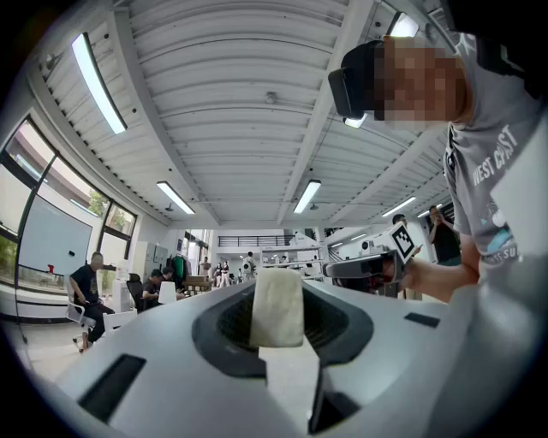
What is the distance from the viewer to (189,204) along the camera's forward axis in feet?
9.805

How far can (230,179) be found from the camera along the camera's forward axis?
2.323 meters

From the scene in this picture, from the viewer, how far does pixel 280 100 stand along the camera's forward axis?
112.3cm

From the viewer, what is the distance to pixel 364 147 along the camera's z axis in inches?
66.80

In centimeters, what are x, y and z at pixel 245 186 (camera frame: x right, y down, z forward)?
(-63.6, -66.3, 260.4)

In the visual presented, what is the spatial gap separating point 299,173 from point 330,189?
1.172m

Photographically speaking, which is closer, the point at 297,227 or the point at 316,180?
the point at 316,180

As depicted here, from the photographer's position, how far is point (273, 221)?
4.318 m

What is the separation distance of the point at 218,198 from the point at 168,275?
229.5 centimetres

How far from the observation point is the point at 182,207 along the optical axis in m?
2.407

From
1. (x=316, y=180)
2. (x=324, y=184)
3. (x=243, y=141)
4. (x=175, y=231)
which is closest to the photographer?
(x=243, y=141)

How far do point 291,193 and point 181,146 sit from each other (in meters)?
2.111

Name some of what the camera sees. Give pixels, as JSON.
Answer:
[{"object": "food", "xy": [278, 309]}]

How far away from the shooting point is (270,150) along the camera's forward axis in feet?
5.862

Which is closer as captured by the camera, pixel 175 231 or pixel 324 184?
pixel 324 184

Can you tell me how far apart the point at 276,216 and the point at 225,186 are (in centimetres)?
204.5

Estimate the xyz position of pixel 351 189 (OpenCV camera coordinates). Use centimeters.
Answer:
(184.6, -71.6, 286.0)

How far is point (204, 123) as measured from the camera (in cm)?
126.4
